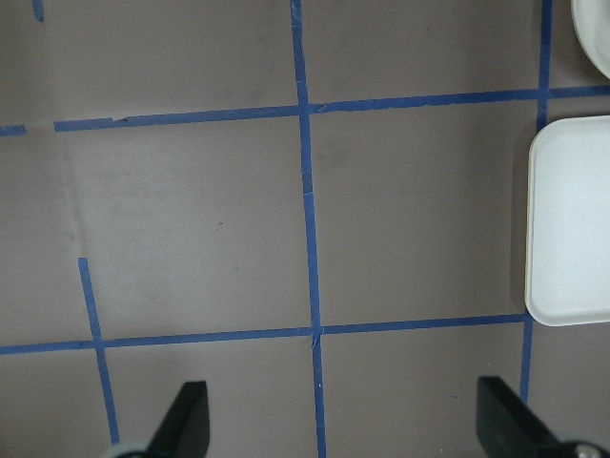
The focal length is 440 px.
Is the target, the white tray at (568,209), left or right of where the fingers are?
right

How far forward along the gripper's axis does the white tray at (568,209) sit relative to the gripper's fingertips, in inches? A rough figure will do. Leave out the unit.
12

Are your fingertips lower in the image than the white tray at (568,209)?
yes

